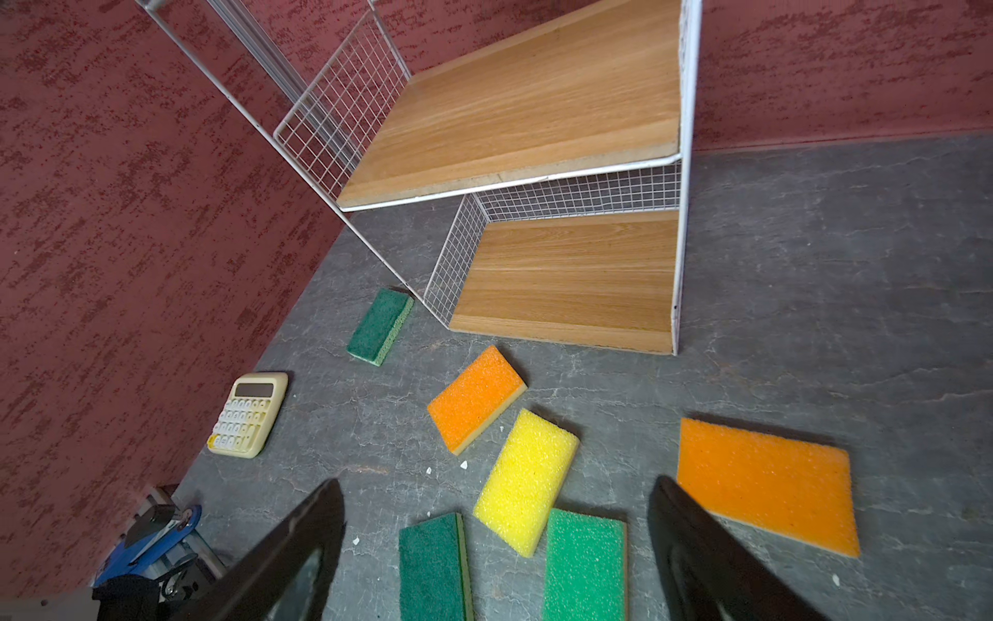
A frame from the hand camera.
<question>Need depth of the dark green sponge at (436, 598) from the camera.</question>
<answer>335 mm from the camera.</answer>
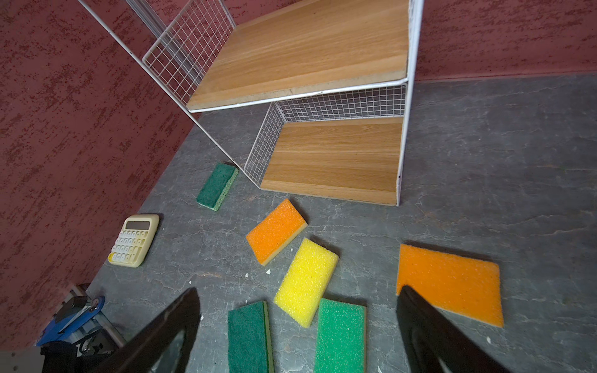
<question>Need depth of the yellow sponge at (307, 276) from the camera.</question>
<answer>352 mm from the camera.</answer>
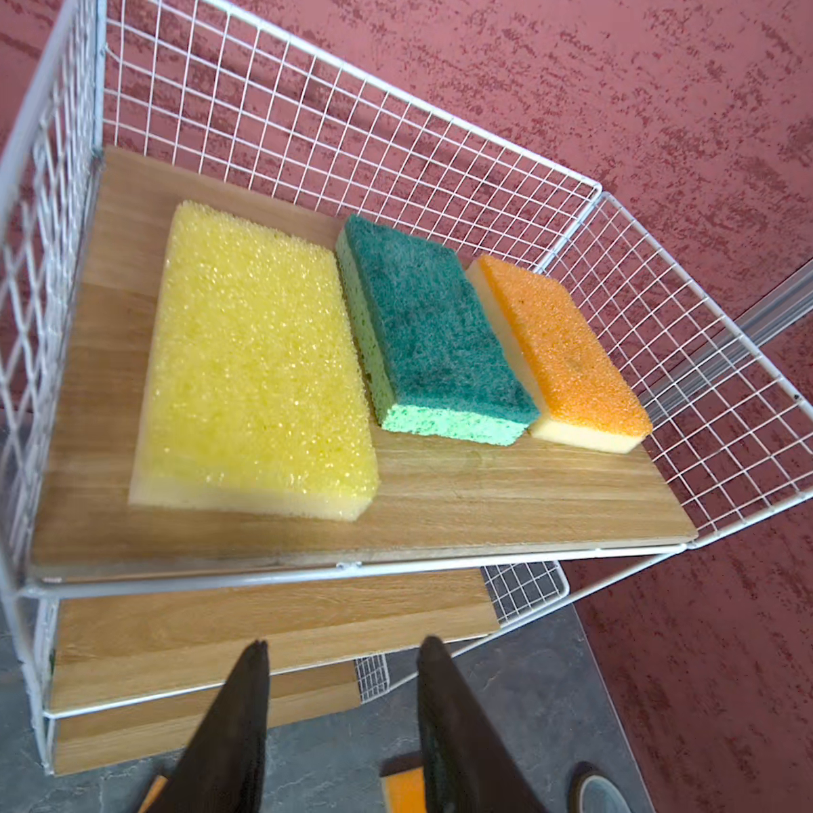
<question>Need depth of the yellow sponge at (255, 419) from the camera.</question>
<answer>133 mm from the camera.</answer>
